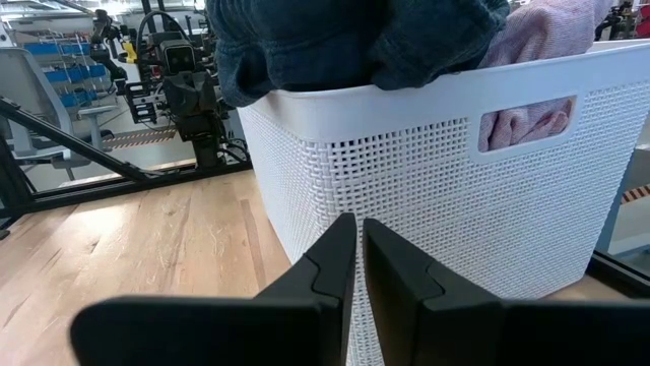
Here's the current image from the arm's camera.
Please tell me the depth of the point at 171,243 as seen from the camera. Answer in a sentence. The camera is separated from the point at 171,243 by 18.6in.
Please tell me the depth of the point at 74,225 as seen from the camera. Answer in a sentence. The camera is separated from the point at 74,225 by 22.1in.
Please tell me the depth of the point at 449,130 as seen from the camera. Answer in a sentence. The camera is separated from the point at 449,130 by 7.3in.
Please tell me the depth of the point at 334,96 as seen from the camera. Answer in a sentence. The camera is separated from the point at 334,96 by 6.1in.
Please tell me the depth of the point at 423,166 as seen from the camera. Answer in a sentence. The camera is separated from the point at 423,166 by 7.5in.
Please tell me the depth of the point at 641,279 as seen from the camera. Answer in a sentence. The camera is separated from the point at 641,279 by 11.6in.
